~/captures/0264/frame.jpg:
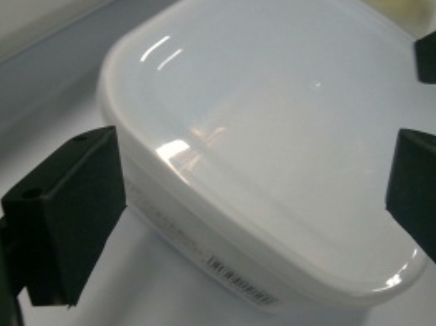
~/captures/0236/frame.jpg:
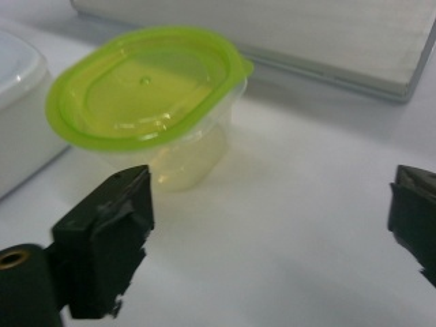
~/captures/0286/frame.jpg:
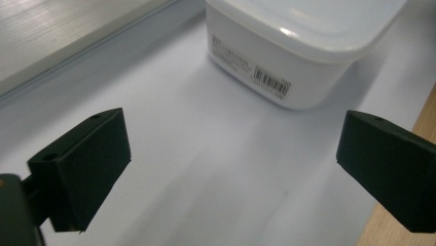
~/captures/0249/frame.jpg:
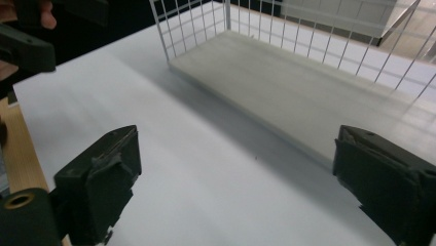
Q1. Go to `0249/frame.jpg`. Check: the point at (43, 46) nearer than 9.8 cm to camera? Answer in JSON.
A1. {"result": false}

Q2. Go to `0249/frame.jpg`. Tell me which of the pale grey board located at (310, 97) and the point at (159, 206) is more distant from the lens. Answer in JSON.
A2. {"result": "pale grey board located at (310, 97)"}

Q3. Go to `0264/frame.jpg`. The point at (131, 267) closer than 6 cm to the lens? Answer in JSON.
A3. {"result": false}

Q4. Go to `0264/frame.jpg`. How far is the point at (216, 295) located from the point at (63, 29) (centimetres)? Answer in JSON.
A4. {"result_cm": 15.3}

